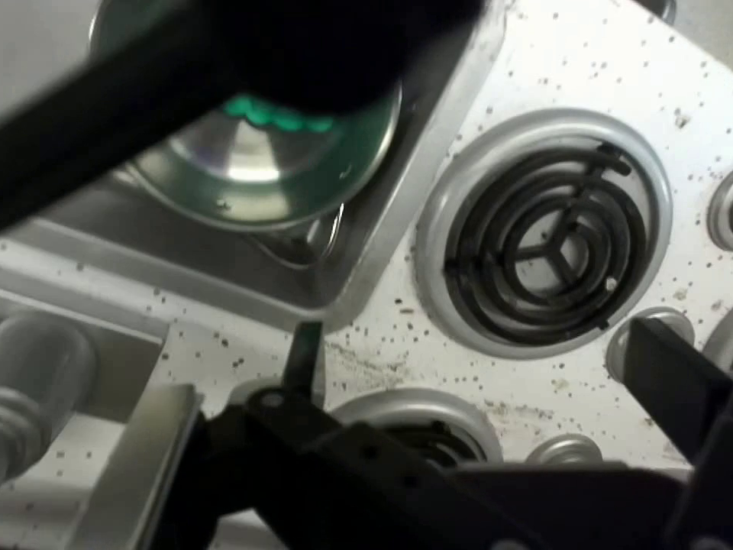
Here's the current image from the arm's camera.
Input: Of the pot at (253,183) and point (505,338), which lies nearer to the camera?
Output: the pot at (253,183)
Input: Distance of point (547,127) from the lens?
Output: about 25.4 cm
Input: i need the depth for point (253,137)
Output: about 24.4 cm
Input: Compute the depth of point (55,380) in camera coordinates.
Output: about 24.1 cm
